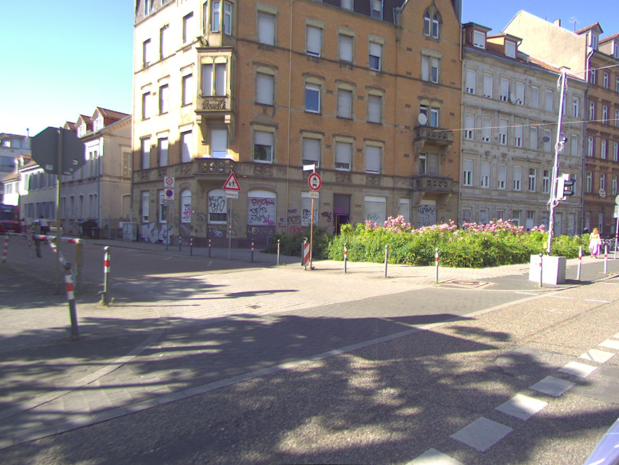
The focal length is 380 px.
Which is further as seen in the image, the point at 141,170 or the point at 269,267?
the point at 141,170

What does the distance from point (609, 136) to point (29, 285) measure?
45677mm

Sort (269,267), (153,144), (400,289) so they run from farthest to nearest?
(153,144) > (269,267) > (400,289)

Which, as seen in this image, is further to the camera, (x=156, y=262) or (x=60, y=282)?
(x=156, y=262)

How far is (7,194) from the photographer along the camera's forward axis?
173ft

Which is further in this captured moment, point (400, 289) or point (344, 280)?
point (344, 280)

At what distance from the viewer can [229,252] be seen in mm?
19591

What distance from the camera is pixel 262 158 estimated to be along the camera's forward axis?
989 inches

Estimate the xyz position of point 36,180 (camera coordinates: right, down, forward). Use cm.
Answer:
(-3045, -558, 4395)

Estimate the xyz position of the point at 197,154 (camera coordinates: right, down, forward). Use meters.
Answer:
(-6.56, -4.41, 22.72)

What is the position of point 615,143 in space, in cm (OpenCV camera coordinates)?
(3005, -833, 3654)

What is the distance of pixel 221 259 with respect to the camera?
16.4 m

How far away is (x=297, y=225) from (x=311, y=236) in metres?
5.81

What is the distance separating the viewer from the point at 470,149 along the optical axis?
1145 inches

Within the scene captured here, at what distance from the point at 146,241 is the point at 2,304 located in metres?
20.7

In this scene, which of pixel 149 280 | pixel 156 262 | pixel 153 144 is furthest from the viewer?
pixel 153 144

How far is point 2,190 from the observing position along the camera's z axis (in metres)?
60.0

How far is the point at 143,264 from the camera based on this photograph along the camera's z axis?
13425 mm

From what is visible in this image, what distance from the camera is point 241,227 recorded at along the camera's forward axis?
2252 cm

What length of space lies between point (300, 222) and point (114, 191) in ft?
58.1

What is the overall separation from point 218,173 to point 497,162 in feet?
72.4

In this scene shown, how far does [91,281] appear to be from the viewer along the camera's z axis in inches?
386

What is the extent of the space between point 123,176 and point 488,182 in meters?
30.3
